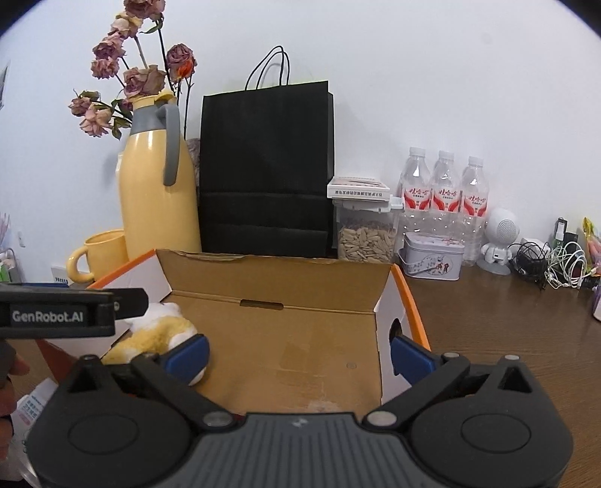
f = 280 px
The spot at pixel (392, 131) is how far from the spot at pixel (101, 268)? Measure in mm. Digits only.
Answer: 615
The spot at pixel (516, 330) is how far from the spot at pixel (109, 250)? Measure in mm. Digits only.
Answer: 654
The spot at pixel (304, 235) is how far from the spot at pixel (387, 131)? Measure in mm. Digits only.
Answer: 274
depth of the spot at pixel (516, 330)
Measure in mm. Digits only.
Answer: 293
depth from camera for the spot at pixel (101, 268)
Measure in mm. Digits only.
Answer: 410
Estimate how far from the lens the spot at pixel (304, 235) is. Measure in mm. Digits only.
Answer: 489
